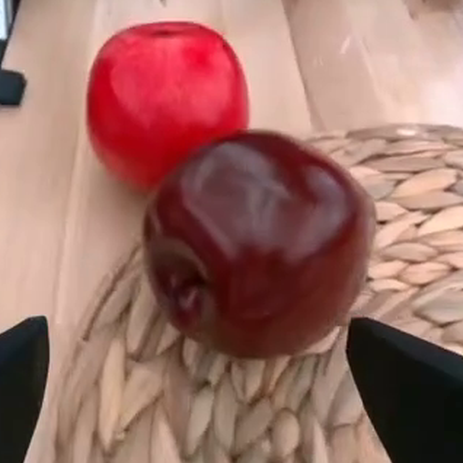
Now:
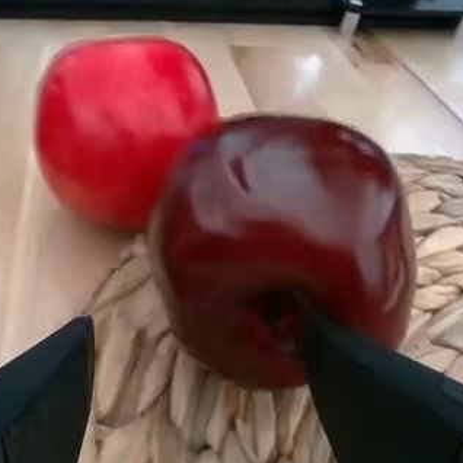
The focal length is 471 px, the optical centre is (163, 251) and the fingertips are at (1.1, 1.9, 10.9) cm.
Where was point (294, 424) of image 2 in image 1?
[278, 372]
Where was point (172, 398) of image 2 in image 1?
[184, 345]
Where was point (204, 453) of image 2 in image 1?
[204, 388]
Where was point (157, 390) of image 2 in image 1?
[174, 338]
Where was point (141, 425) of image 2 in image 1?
[159, 363]
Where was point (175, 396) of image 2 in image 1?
[187, 344]
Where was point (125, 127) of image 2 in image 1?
[159, 117]
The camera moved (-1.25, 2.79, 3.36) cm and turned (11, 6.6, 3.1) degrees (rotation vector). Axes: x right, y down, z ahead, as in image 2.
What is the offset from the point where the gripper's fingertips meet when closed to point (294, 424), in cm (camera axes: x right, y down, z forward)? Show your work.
In image 1: (278, 372)
Lens distortion: small
Without the rotation = (278, 372) rotated by (-11, -6.6, -3.1) degrees = (237, 465)
Shift in x = 237 - 294 = -57 px
Pixels from centre = 237 - 163 = 74 px
Depth = (focal length × move right - pixels from centre × move ahead) / shift = (471 × (-1.25) - 74 × 3.36) / (-57) = (-588.75 - 248.64) / (-57) = -837.39 / (-57) = 14.7 cm
Right of the camera = (x - centre x) × depth / focal length = (294 - 163) × 14.7 / 471 = 4.1 cm
Down from the camera = (y - centre y) × depth / focal length = (424 - 251) × 14.7 / 471 = 5.4 cm
From the fingertips = (right, down, depth) - fingertips = (4.1, 5.4, 14.7) - (1.1, 1.9, 10.9) = (3.0, 3.5, 3.8) cm
Between the fingers? no
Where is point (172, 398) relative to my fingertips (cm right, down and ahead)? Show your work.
In image 1: (184, 345)
Lens distortion: small
Without the rotation = (184, 345) rotated by (-11, -6.6, -3.1) degrees = (137, 444)
Shift in y = 444 - 398 = 46 px
Pixels from centre = 444 - 251 = 193 px
Depth = (focal length × move down - pixels from centre × move ahead) / shift = (471 × 2.79 - 193 × 3.36) / 46 = (1314.09 - 648.48) / 46 = 665.61 / 46 = 14.5 cm
Right of the camera = (x - centre x) × depth / focal length = (172 - 163) × 14.5 / 471 = 0.3 cm
Down from the camera = (y - centre y) × depth / focal length = (398 - 251) × 14.5 / 471 = 4.5 cm
From the fingertips = (right, down, depth) - fingertips = (0.3, 4.5, 14.5) - (1.1, 1.9, 10.9) = (-0.8, 2.6, 3.6) cm
Between the fingers? no
